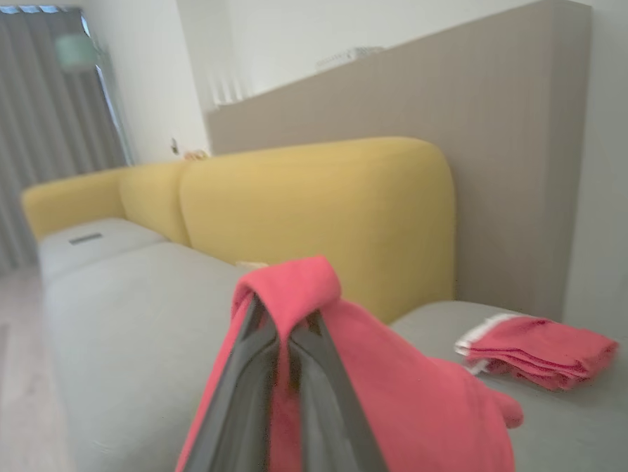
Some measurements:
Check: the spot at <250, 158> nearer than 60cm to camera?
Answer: No
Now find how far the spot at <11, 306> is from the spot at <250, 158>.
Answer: 201.0cm
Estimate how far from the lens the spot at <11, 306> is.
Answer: 193.8cm
